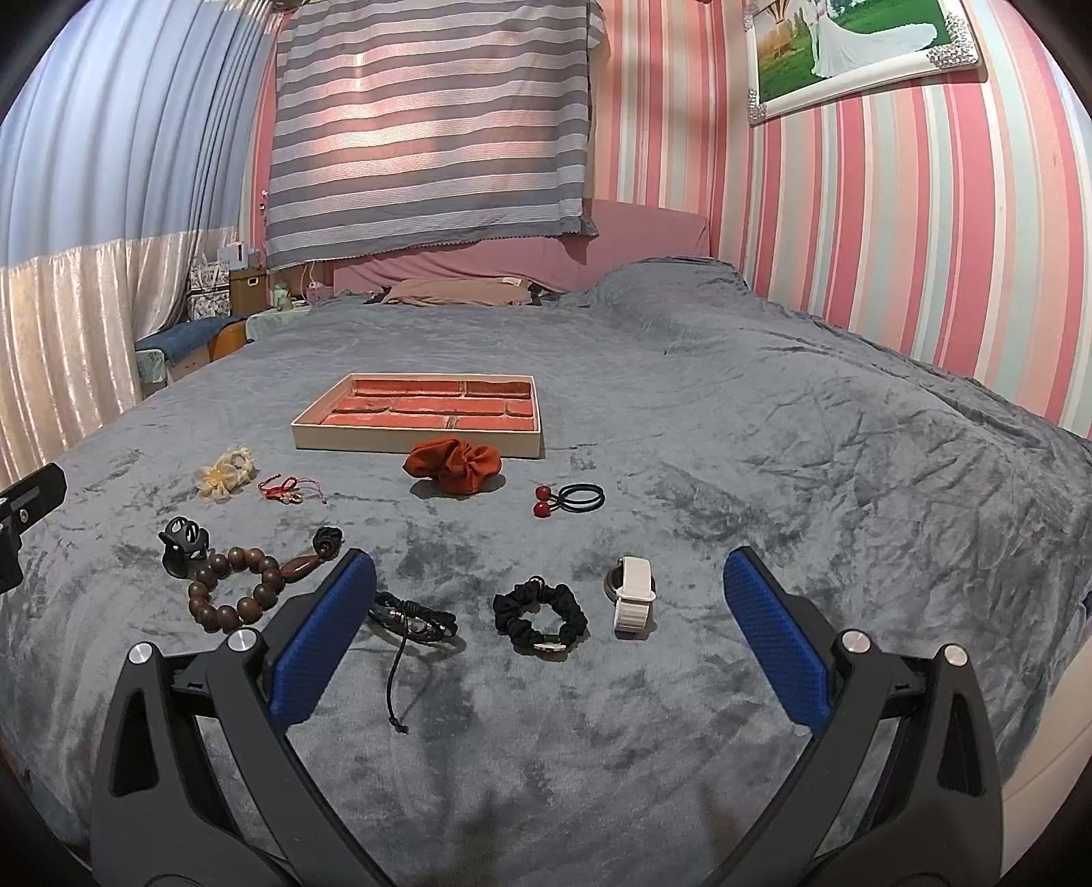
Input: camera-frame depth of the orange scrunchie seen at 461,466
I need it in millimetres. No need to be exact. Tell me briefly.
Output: It's about 417 millimeters away.
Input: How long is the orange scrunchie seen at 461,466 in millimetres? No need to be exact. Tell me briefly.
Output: Roughly 90 millimeters at its longest.
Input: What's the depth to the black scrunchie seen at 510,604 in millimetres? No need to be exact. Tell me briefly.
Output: Maybe 284 millimeters.
